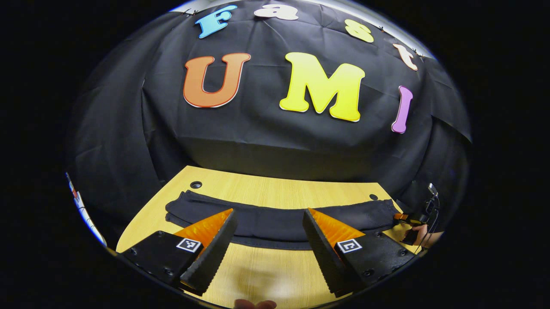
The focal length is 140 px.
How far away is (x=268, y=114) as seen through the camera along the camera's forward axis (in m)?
0.523

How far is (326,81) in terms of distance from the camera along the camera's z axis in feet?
1.498

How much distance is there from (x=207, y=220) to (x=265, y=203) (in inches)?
15.96

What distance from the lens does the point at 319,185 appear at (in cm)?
64.8

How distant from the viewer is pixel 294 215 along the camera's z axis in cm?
42.3

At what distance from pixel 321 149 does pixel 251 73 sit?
1.578 feet

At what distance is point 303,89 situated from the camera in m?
0.476

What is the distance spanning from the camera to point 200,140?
568 mm

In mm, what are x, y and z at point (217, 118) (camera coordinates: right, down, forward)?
(-243, -191, 525)

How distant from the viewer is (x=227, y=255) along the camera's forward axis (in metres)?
0.253

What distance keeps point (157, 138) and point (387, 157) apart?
1.343 m

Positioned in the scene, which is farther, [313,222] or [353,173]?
[353,173]

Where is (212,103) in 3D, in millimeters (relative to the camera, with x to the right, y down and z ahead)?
(-260, -261, 495)

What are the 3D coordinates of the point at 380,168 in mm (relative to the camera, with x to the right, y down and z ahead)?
(649, 74, 660)

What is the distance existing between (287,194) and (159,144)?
0.749 m

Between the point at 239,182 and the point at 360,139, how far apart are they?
0.620 metres

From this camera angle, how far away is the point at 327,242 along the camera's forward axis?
77 millimetres

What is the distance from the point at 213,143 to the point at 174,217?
0.395 metres

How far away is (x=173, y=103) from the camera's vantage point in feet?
1.566

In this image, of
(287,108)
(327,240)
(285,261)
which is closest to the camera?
(327,240)

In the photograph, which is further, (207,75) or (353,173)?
(353,173)

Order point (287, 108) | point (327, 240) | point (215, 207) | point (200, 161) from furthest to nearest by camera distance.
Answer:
1. point (200, 161)
2. point (287, 108)
3. point (215, 207)
4. point (327, 240)
